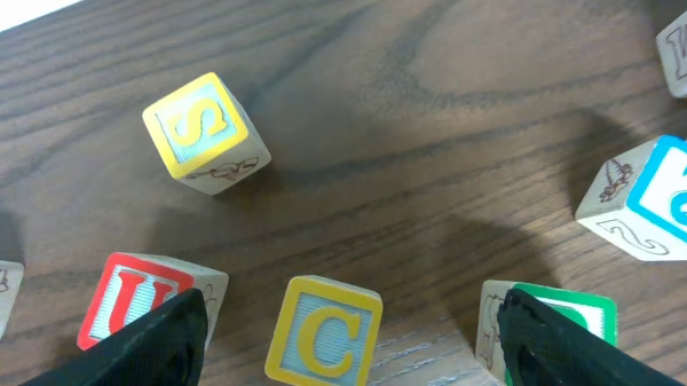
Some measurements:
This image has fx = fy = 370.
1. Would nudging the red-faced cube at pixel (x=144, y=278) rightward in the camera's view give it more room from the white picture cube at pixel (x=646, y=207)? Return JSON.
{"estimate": "no"}
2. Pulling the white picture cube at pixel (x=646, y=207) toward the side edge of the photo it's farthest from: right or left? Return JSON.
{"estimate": "left"}
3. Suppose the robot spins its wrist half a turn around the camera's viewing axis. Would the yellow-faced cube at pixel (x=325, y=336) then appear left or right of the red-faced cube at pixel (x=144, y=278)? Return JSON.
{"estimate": "left"}
